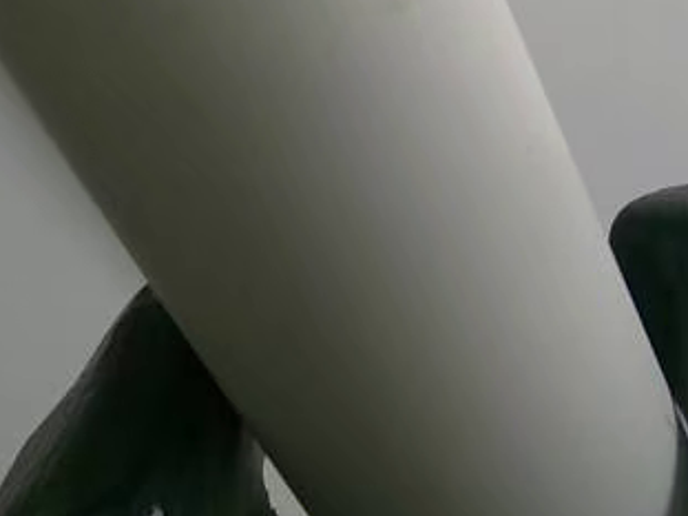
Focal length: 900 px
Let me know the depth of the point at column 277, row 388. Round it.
Approx. 7 centimetres.
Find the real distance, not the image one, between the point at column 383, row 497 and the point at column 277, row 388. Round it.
Approx. 1 centimetre.
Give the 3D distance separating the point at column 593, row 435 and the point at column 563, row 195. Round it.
Approx. 2 centimetres.
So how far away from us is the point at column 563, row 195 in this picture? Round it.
Approx. 7 centimetres.
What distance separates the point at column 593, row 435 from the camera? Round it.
Approx. 7 centimetres.
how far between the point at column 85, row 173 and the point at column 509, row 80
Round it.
Approx. 3 centimetres.
